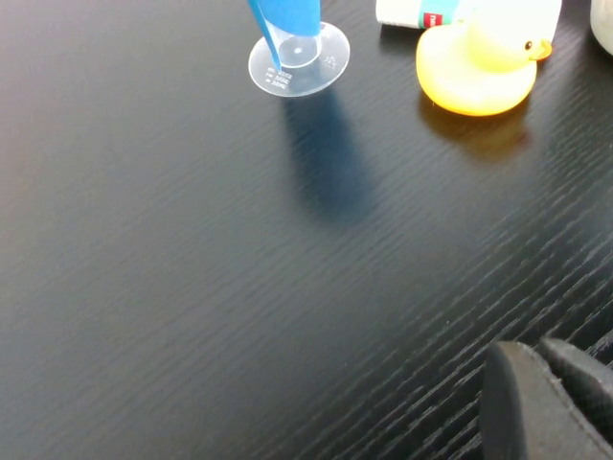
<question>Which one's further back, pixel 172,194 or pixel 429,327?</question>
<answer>pixel 172,194</answer>
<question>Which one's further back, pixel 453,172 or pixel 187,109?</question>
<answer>pixel 187,109</answer>
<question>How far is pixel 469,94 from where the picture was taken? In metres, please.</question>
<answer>0.245m</answer>
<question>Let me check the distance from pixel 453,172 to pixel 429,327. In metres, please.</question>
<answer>0.070m</answer>
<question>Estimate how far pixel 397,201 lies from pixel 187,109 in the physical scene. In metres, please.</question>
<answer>0.120m</answer>
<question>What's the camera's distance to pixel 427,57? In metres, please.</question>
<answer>0.253m</answer>
